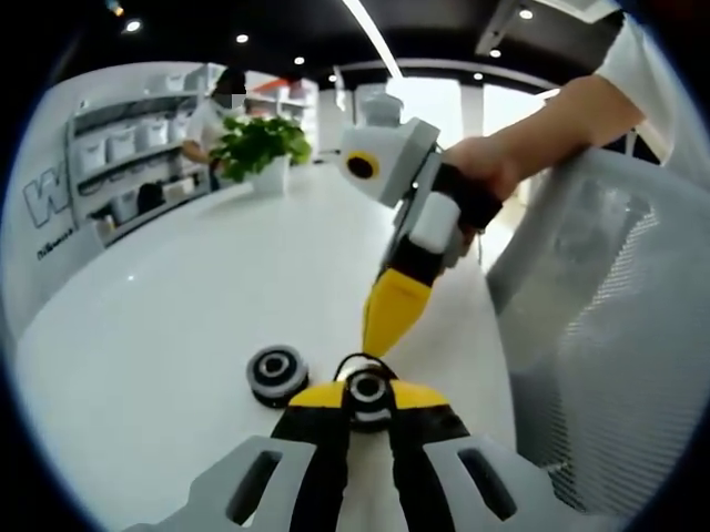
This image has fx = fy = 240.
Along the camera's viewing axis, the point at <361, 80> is 154in out.
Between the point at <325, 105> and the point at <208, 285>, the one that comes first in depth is the point at <208, 285>.
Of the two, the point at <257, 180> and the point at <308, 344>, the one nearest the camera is the point at <308, 344>.
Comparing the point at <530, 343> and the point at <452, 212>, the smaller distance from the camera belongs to the point at <452, 212>.
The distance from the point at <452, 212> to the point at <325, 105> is 213in.
